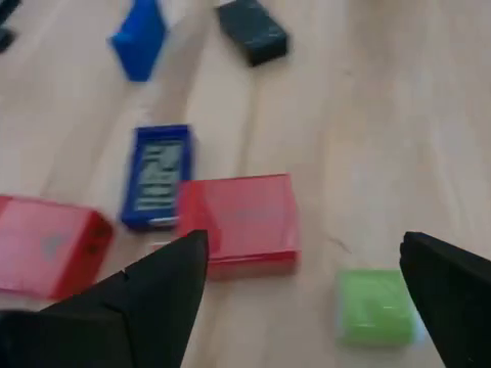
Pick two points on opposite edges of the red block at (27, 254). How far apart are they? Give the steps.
True span ~ 4.3 cm
Edges: (21, 291), (36, 199)
Span in pixels = sqrt((36 - 21)**2 + (291 - 199)**2) = 93 px
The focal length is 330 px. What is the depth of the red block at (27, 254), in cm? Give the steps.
Depth = focal length * true span / span in pixels = 330 * 4.3 / 93 = 15.3 cm
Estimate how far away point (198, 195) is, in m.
0.158
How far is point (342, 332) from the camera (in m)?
0.150
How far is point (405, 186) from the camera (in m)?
0.186
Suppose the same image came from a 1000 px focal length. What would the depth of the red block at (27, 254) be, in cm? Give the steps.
Depth = focal length * true span / span in pixels = 1000 * 4.3 / 93 = 46.2 cm
